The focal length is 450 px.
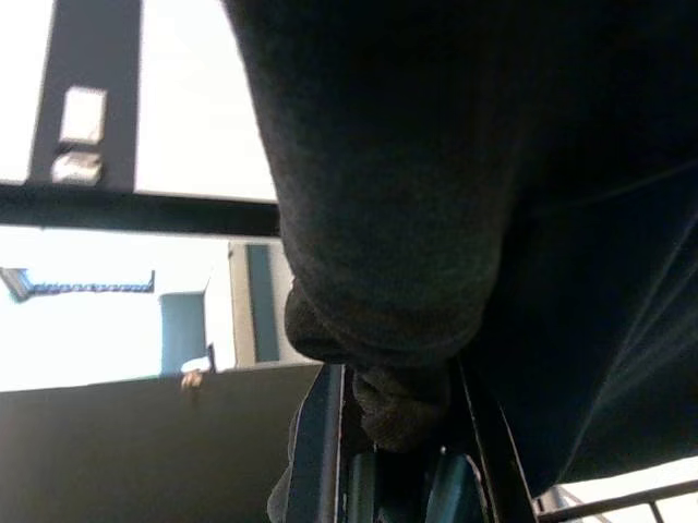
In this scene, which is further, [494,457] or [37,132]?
[37,132]

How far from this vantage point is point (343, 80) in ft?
0.189

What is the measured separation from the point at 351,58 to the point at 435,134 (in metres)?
0.015

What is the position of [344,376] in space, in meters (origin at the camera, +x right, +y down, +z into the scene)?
(-0.002, 0.019, 0.071)

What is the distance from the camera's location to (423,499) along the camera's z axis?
7.1cm

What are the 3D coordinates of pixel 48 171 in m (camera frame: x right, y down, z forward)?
(-0.617, -0.177, 0.888)

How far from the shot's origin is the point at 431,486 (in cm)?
6.9

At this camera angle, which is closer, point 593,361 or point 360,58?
point 360,58

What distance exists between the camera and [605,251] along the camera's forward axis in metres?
0.071

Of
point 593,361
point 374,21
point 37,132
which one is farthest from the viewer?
point 37,132

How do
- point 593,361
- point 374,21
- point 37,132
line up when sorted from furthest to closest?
point 37,132 > point 593,361 > point 374,21

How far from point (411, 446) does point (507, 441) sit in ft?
0.046

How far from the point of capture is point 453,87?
6.0 centimetres

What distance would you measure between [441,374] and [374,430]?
0.52 inches

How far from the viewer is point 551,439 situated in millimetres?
87

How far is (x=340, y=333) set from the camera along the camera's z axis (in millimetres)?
63

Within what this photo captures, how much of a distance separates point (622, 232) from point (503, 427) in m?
0.035

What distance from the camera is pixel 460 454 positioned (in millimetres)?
65

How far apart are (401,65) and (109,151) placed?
3.468 feet

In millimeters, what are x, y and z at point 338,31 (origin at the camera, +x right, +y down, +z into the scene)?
(-2, -28, 55)

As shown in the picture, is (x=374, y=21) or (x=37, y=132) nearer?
(x=374, y=21)

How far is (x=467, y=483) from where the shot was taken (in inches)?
2.51
